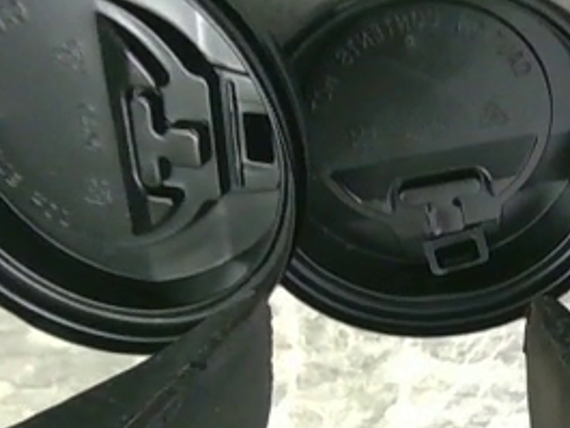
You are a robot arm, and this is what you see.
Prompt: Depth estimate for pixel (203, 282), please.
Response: 0.194 m from the camera.

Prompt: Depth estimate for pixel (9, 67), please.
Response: 0.179 m from the camera.

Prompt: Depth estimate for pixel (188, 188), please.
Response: 0.182 m from the camera.

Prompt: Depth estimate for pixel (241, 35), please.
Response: 0.152 m from the camera.

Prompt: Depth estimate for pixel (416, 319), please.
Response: 0.208 m from the camera.

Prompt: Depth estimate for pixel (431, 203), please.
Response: 0.202 m from the camera.

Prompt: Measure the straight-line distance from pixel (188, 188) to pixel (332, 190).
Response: I get 0.038 m.

